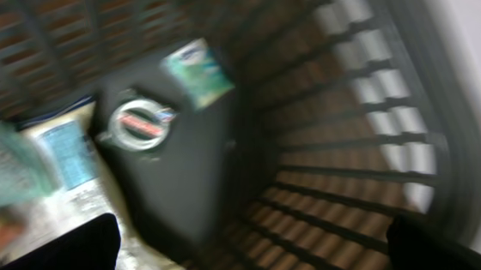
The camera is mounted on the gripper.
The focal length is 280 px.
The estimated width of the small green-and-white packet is 5.6 centimetres.
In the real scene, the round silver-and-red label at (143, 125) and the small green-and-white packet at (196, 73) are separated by 9.7 centimetres, point to point.
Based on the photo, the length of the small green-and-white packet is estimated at 8.1 centimetres.
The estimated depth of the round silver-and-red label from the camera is 34.2 centimetres.
